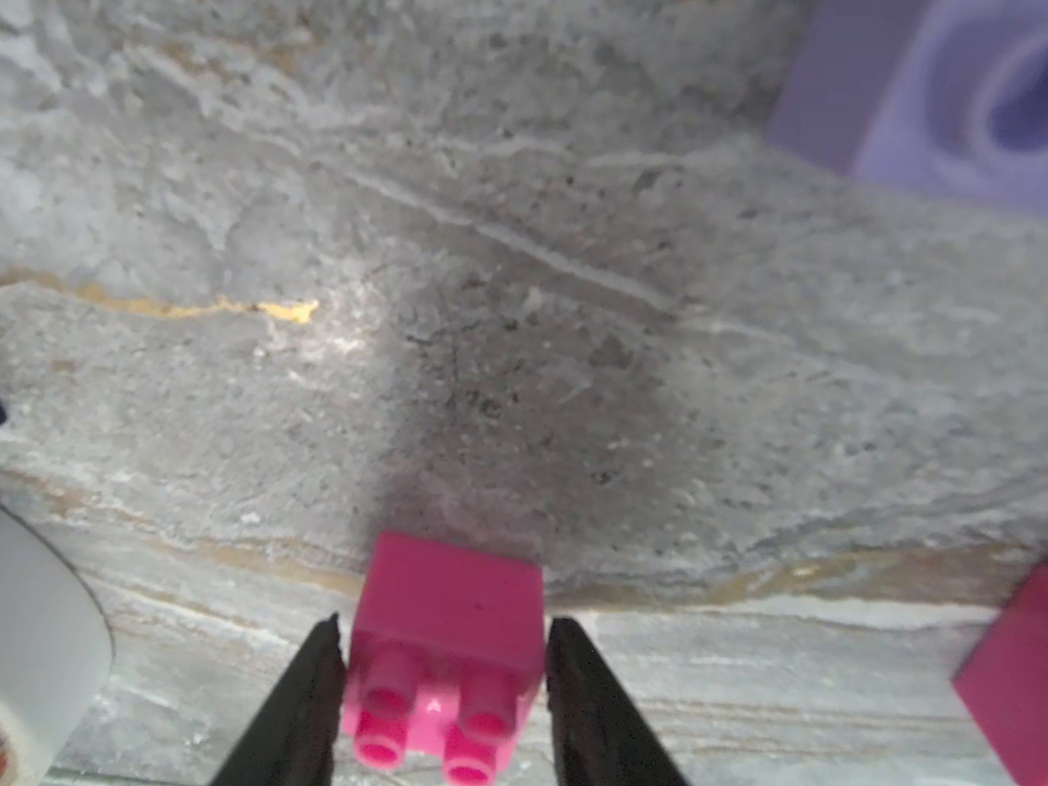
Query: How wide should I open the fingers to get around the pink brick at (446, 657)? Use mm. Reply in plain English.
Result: The true width of the pink brick at (446, 657) is 31mm.
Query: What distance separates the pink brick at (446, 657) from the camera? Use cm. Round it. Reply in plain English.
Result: From the lens, the pink brick at (446, 657) is about 8cm away.
